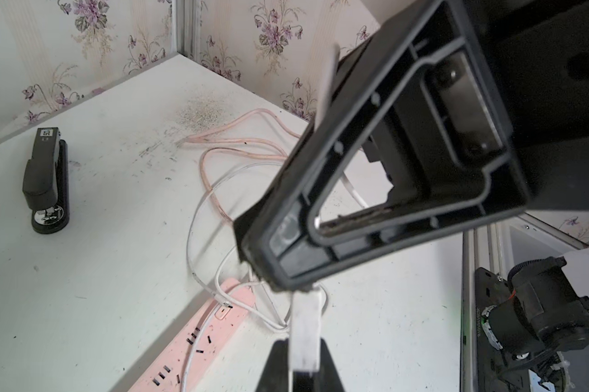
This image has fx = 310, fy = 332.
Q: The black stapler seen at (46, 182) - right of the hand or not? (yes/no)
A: No
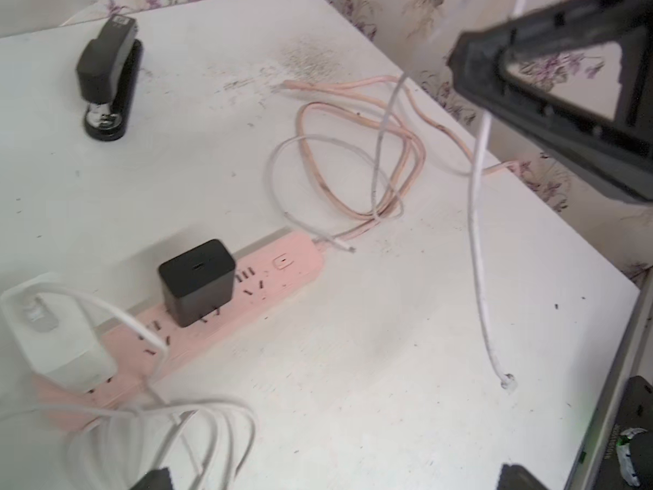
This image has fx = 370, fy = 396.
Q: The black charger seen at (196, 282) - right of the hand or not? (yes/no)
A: No
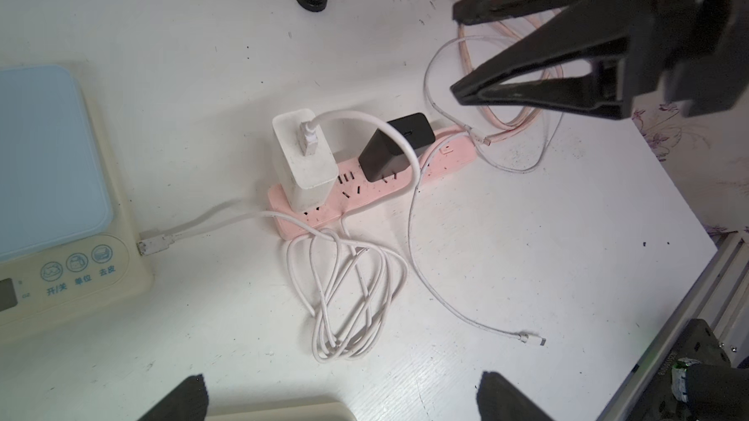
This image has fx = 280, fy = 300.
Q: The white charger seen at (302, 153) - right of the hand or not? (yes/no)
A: No
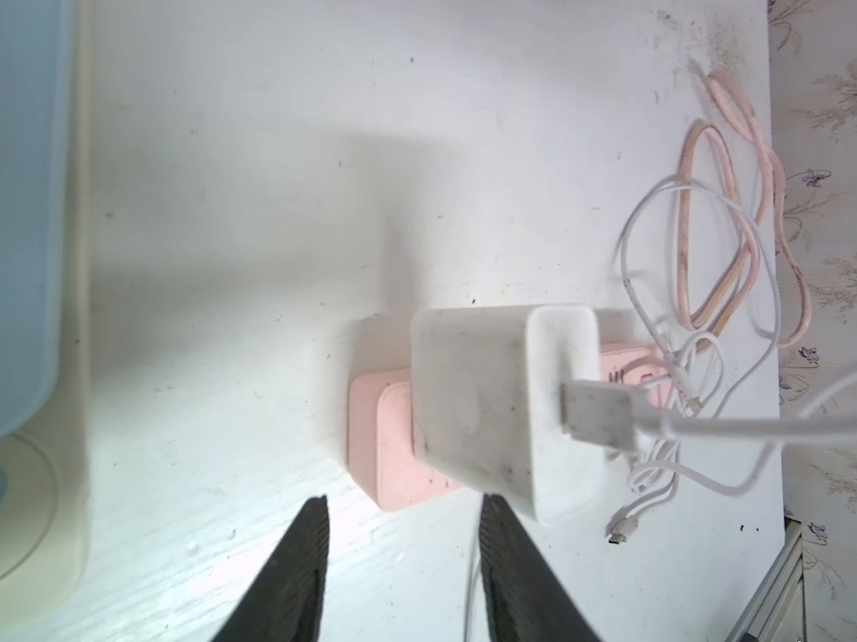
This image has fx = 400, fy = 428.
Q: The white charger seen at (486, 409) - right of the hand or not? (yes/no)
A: Yes
